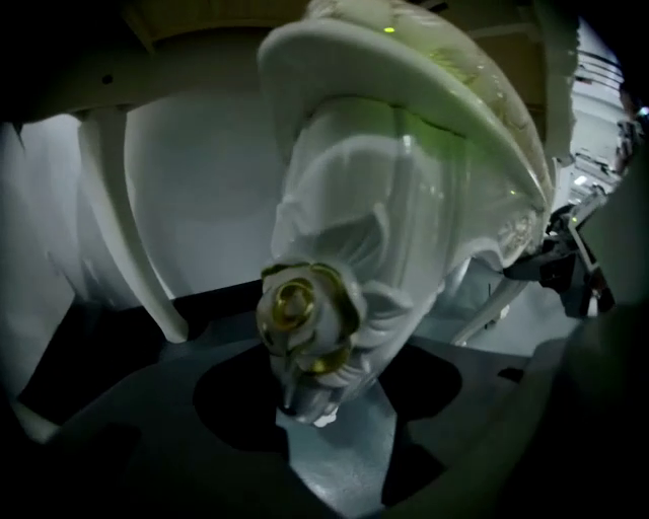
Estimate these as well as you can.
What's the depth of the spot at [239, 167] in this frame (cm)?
27.5 centimeters from the camera.
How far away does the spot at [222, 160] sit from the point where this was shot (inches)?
It's 9.9 inches away.
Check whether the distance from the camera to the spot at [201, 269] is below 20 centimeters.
No.
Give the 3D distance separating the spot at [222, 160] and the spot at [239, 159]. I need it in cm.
Best guess: 3.7 centimeters.
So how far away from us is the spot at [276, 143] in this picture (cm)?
Approximately 28.0 centimeters.
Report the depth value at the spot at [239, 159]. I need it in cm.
26.6 centimeters from the camera.
